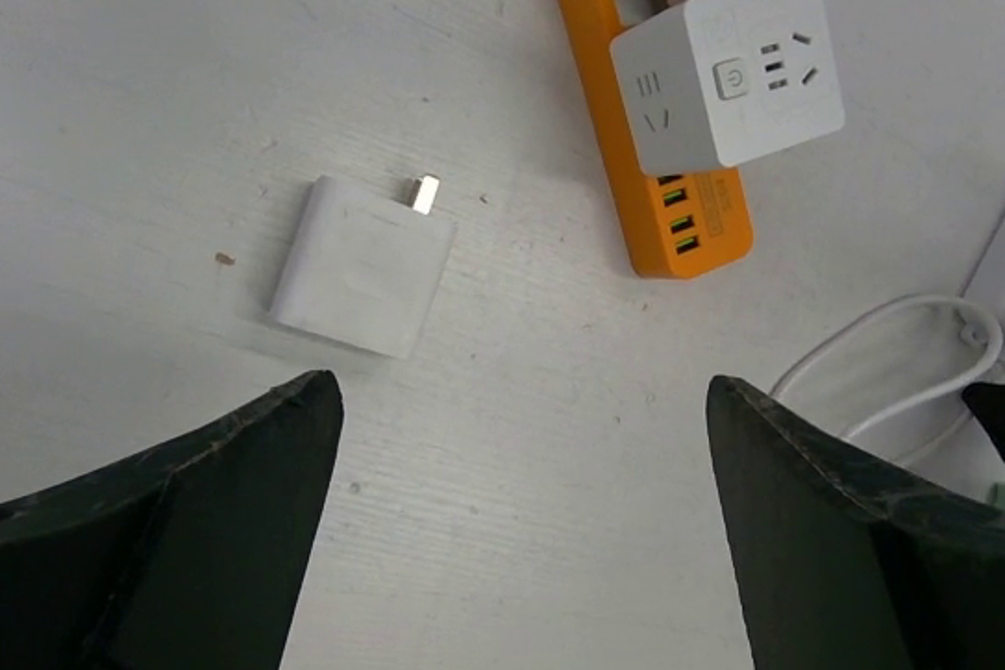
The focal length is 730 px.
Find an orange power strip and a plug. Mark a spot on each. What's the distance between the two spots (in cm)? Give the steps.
Orange power strip: pixel (685, 224), depth ≈ 32.2 cm
Plug: pixel (365, 265), depth ≈ 26.6 cm
Difference in the image plane ≈ 13.0 cm
Depth difference = 32.2 - 26.6 = 5.6 cm
Distance = √(difference in the image plane² + depth difference²) = √(13.0² + 5.6²) = 14.2 cm
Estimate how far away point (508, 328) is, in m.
0.32
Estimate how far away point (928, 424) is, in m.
0.44
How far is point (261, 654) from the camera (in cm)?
11.3
